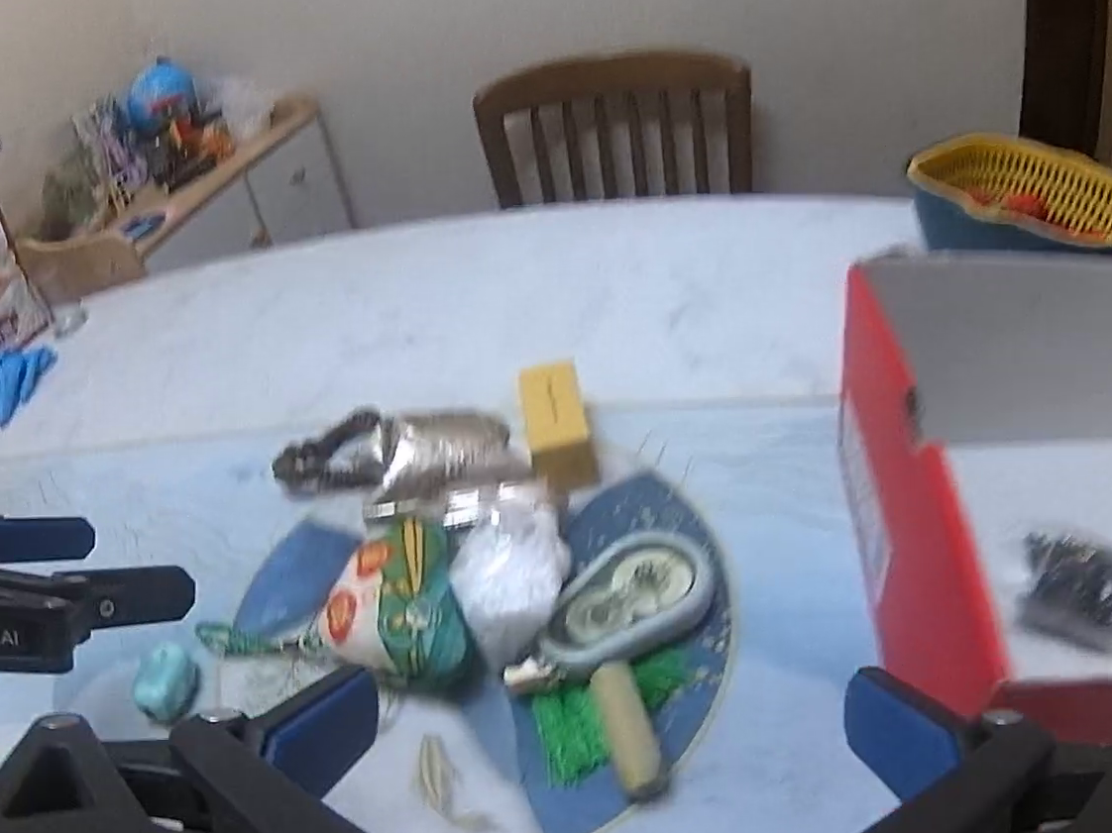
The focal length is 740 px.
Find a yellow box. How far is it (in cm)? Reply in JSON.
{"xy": [558, 431], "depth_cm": 36.3}
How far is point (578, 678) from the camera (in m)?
0.287
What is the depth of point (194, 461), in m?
0.448
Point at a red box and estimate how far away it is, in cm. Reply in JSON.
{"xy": [1015, 395], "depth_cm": 33.5}
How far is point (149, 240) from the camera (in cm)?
77.4
